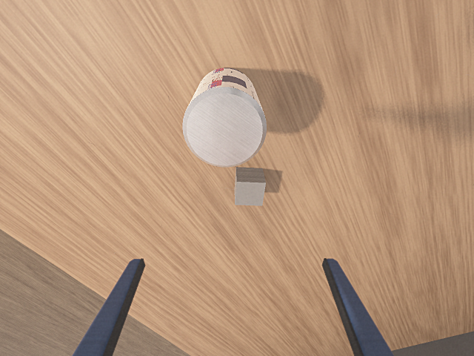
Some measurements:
Is the can beyond where the jaws end up after a 0.32 m advance along their pointing direction?
a) No b) Yes

a

In the left-right direction, how far is the block from the fingers?
a) 0.020 m right b) 0.020 m left

a

Please check if the fingers are aligned to the can within 0.03 m.
a) Yes b) No

a

